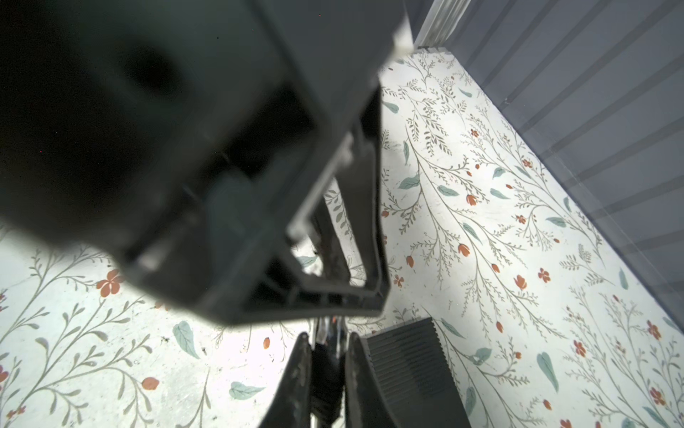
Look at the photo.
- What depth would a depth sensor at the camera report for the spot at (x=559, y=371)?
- 24.7 centimetres
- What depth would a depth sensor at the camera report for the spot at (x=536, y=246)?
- 31.2 centimetres
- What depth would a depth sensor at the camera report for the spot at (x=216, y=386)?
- 18.5 centimetres
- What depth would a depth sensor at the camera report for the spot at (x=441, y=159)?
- 34.5 centimetres
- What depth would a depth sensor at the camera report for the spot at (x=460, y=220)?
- 30.4 centimetres
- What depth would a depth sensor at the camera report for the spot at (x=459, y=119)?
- 39.4 centimetres
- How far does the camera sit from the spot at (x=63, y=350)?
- 17.6 centimetres
